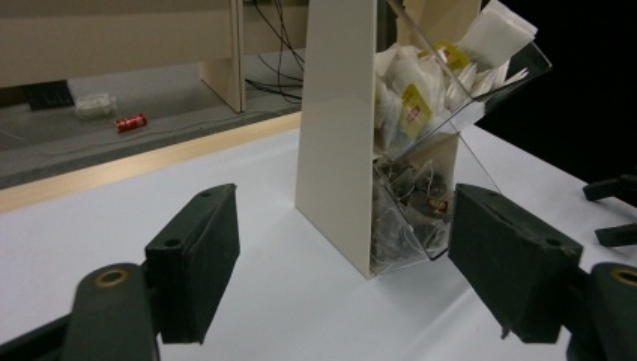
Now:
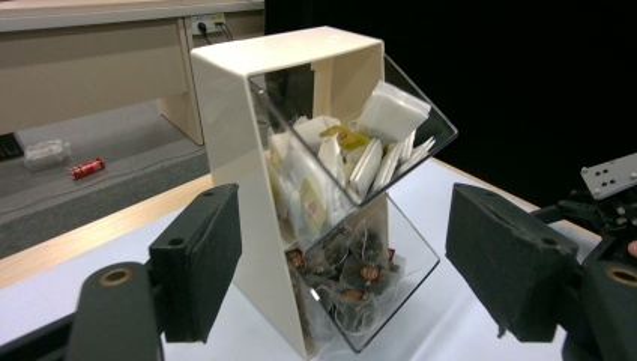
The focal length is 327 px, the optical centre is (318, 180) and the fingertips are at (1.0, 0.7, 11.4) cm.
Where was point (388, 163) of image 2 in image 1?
[482, 86]
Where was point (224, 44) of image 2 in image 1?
out of view
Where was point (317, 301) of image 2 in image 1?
[396, 213]
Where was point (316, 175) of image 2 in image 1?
[424, 80]
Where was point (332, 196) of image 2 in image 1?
[438, 100]
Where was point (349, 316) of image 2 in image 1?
[422, 232]
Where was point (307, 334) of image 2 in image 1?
[373, 252]
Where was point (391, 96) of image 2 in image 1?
[501, 14]
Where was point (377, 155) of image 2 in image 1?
[471, 80]
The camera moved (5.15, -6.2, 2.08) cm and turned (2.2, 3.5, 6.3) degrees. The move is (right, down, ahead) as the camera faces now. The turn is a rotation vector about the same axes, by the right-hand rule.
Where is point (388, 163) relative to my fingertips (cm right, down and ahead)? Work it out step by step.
Same point in image 1: (482, 86)
Lens distortion: small
Without the rotation = (482, 86) rotated by (-2.2, -3.5, -6.3) degrees = (446, 86)
Shift in y = 86 - 163 = -77 px
Pixels from centre = 86 - 180 = -94 px
Depth = (focal length * move down - pixels from centre * move ahead) / shift = (327 * (-6.2) - (-94) * 2.08) / (-77) = (-2027.4 - (-195.52)) / (-77) = -1831.88 / (-77) = 23.8 cm
Right of the camera = (x - centre x) * depth / focal length = (388 - 318) * 23.8 / 327 = 5.1 cm
Down from the camera = (y - centre y) * depth / focal length = (163 - 180) * 23.8 / 327 = -1.2 cm
From the fingertips = (right, down, depth) - fingertips = (5.1, -1.2, 23.8) - (1.0, 0.7, 11.4) = (4.1, -1.9, 12.4) cm
Is that point where the fingertips would close? no
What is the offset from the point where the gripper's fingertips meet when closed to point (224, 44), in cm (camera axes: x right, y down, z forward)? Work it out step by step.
Same point in image 1: out of view, so can't triangulate
Depth by eye: about 23.4 cm
Right of the camera = (x - centre x) * depth / focal length = (224 - 318) * 23.4 / 327 = -6.7 cm
Down from the camera = (y - centre y) * depth / focal length = (44 - 180) * 23.4 / 327 = -9.7 cm
From the fingertips = (right, down, depth) - fingertips = (-6.7, -9.7, 23.4) - (1.0, 0.7, 11.4) = (-7.7, -10.4, 12.0) cm
Is that point where the fingertips would close? no
